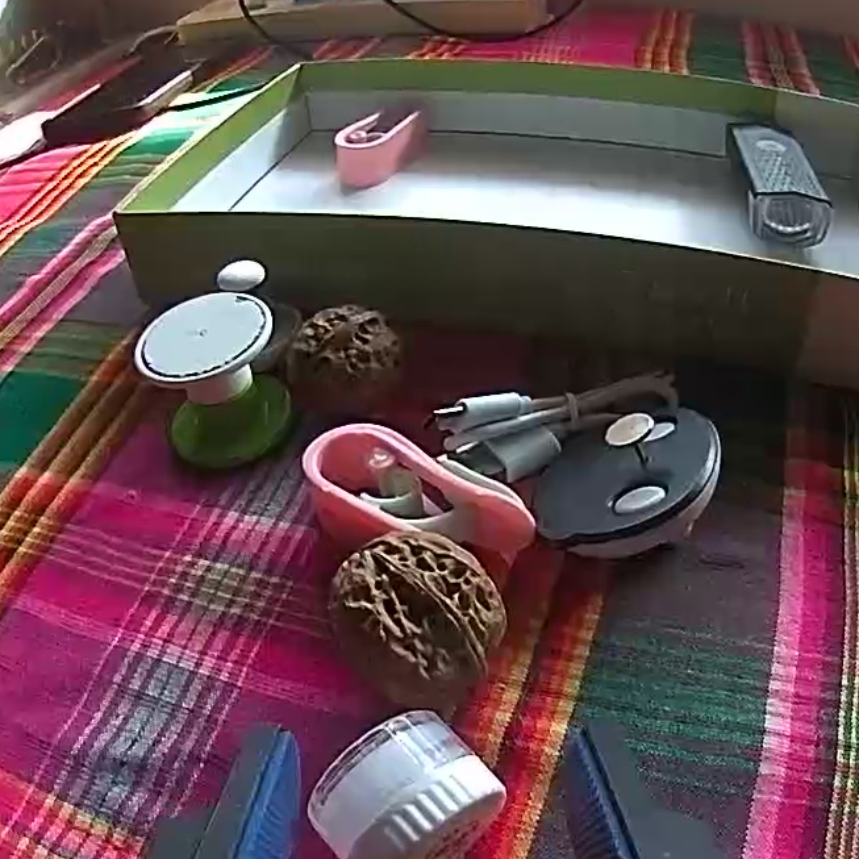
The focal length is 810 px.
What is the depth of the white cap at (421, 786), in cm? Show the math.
Real size ≈ 2.5 cm
Edge pixels: (340, 858), (466, 747)
Size in the image = √((466 - 340)² + (858 - 747)²) = 168 px
Distance from the camera = focal length · real size / size in the image = 810 · 2.5 / 168 = 12.1 cm
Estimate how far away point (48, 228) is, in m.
0.309
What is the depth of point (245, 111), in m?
0.279
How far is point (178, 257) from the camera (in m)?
0.229
